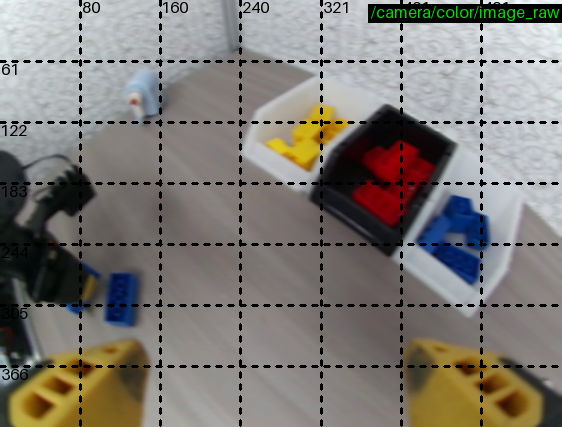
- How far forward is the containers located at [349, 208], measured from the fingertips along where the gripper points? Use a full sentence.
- The along-axis distance from the fingertips to the containers located at [349, 208] works out to 23.5 cm.
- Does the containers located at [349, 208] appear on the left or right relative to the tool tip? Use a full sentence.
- Horizontally, the containers located at [349, 208] are offset from the gripper to the right.
